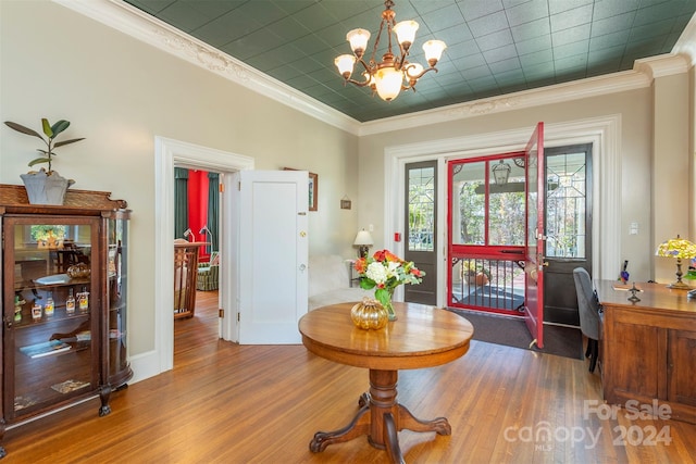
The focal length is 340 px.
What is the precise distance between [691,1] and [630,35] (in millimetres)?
459

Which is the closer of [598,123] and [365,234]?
[598,123]

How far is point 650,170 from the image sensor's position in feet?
12.1

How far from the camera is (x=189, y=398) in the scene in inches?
102

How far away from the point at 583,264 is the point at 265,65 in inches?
175

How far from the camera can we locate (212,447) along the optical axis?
2.02m

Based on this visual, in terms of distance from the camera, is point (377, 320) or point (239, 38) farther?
point (239, 38)

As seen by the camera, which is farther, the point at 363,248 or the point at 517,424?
the point at 363,248

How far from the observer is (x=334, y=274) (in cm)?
461

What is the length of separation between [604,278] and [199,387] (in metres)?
4.38

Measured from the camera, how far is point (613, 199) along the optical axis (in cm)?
387

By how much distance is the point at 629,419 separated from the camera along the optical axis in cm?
232

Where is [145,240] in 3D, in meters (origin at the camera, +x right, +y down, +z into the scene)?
(-1.75, 0.08, 2.95)

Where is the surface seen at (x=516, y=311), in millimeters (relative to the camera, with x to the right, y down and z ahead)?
(2414, 1141, 4895)

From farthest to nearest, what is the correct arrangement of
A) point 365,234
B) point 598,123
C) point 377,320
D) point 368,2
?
point 365,234, point 598,123, point 368,2, point 377,320

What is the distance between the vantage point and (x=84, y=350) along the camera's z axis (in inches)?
93.4

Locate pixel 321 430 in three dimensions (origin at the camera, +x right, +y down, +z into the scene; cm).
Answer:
(-17, 127, 218)

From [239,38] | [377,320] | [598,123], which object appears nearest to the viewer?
[377,320]

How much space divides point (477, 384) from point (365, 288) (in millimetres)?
1633

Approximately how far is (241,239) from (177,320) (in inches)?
77.1

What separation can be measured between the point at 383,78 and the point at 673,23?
9.01 feet

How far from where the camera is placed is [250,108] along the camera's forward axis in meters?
3.83

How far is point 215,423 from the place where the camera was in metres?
2.26
